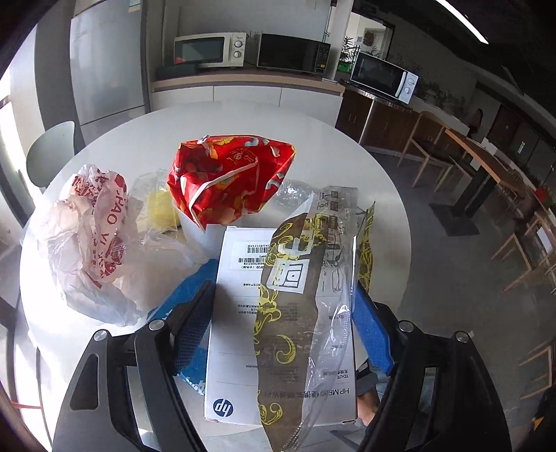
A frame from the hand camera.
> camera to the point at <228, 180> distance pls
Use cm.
From the lens, the point at <228, 180> is about 14.8 cm away.
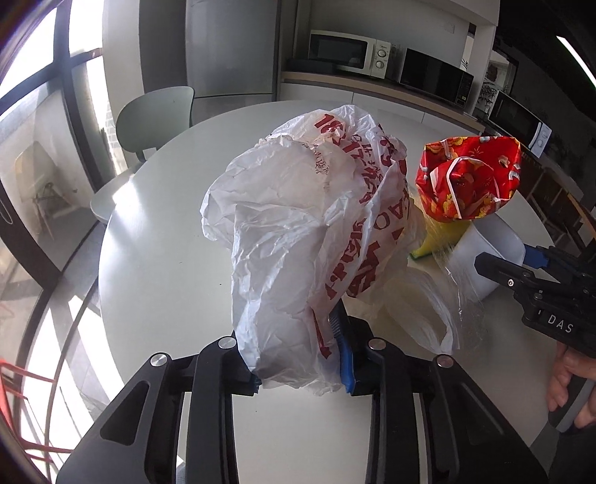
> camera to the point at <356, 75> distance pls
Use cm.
From the lens, the point at <356, 75> is about 102.0 cm away.
